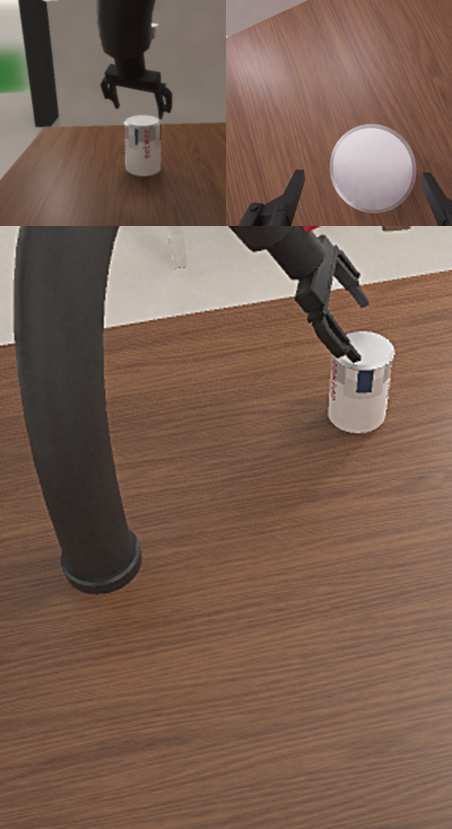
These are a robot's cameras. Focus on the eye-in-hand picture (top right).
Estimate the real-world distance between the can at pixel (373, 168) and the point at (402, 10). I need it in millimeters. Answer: roughly 258 mm
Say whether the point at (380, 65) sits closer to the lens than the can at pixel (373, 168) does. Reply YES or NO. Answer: NO
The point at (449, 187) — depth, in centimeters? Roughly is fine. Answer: I'd estimate 23 cm.
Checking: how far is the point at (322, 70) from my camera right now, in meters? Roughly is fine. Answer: Roughly 0.29 m from the viewpoint.
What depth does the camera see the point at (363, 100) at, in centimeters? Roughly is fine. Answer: It's 27 cm away.
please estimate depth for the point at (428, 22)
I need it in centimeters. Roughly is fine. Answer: Estimated at 27 cm.
